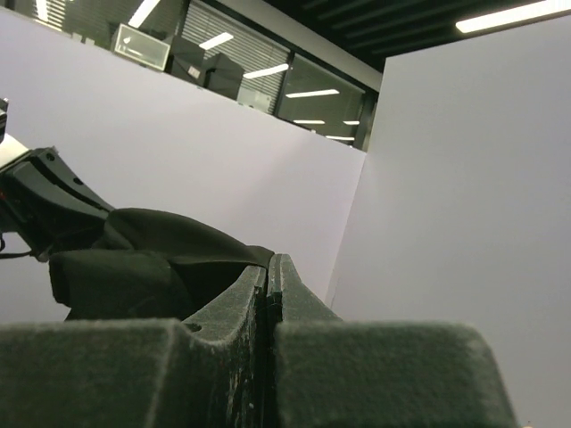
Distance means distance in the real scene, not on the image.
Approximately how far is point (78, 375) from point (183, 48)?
6.871ft

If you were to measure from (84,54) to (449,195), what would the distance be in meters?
0.789

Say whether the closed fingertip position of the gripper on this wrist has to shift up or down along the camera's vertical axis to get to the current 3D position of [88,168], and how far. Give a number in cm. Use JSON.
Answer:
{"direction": "up", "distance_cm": 11.1}

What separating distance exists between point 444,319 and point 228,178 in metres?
0.569

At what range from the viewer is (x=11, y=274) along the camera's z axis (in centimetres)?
64.7

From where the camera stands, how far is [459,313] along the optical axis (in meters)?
0.713

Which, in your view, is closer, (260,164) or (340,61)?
(260,164)

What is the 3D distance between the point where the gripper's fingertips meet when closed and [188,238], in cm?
5.6

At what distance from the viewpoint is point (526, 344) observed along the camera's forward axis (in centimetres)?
60.5

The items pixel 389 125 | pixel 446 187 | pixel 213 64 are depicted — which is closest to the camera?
pixel 446 187

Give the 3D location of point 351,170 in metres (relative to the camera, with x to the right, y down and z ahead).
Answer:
(0.182, -0.128, 1.004)

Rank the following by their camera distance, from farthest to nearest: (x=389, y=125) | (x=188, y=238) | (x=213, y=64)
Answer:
(x=213, y=64) → (x=389, y=125) → (x=188, y=238)

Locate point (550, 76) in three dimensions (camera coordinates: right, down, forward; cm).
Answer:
(48.7, -25.8, 64.1)

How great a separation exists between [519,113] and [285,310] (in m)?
0.778

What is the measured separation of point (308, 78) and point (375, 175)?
2.117 metres

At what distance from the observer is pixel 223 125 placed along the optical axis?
80.1cm

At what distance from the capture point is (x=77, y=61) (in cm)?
64.1

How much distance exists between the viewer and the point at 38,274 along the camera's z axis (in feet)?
2.194

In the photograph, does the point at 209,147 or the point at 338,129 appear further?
the point at 338,129

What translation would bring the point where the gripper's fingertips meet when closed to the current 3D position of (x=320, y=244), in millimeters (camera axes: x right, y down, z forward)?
(103, 65, 856)

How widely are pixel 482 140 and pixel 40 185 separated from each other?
2.523 feet

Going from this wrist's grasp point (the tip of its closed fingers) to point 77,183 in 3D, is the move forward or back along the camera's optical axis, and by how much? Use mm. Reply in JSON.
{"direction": "forward", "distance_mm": 213}

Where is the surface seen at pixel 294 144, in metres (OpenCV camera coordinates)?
(0.020, -0.183, 0.901)

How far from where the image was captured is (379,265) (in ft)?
2.966

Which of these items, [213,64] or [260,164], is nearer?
[260,164]

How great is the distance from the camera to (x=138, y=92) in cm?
70.2

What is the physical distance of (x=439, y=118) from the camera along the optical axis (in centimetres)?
82.7
